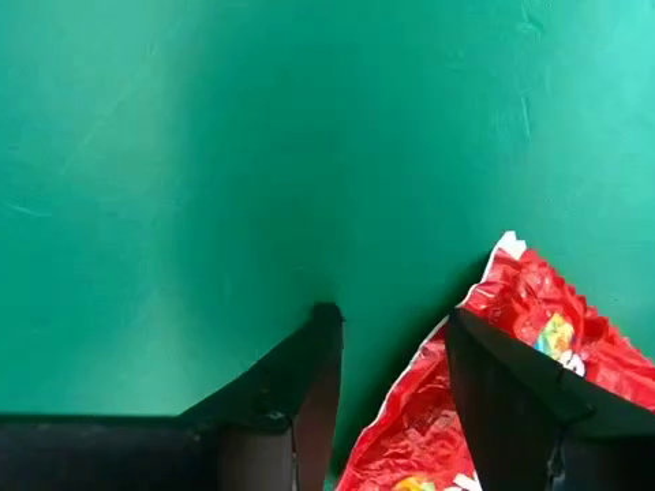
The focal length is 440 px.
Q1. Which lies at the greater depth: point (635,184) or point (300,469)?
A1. Point (635,184).

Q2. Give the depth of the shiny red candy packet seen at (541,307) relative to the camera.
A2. About 11.0 cm.

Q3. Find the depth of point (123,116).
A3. About 8.7 cm.

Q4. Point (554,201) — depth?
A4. About 11.0 cm.

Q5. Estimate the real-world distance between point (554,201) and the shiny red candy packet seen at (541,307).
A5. About 2.7 cm.

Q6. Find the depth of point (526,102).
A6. About 10.1 cm.

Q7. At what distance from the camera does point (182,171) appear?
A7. About 9.2 cm.

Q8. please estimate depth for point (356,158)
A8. About 9.7 cm.

